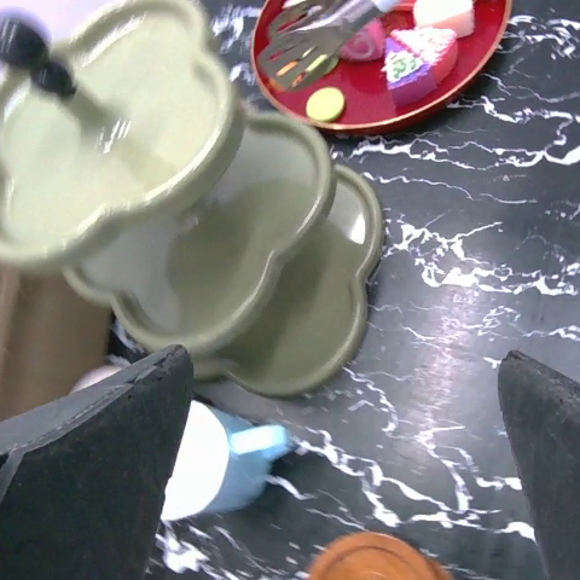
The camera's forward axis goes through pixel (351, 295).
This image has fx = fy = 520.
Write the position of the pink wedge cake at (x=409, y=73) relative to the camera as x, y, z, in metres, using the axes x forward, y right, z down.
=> (0.539, 0.059, -0.230)
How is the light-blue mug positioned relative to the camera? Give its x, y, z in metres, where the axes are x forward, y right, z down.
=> (0.383, -0.088, 0.112)
